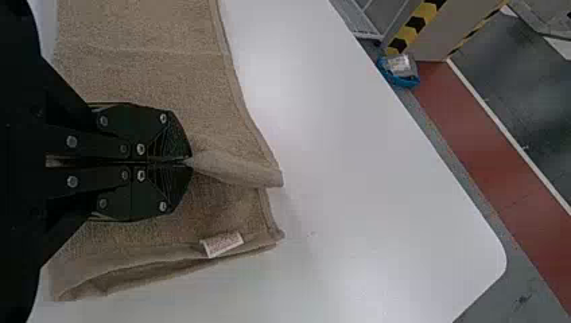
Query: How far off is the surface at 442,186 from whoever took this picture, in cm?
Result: 40.8 centimetres
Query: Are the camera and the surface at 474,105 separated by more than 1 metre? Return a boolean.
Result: True
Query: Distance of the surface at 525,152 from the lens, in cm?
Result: 239.0 centimetres
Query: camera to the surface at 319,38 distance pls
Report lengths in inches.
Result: 18.9 inches
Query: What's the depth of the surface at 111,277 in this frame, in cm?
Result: 20.2 centimetres
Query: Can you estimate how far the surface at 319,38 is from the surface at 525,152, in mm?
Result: 2696 millimetres
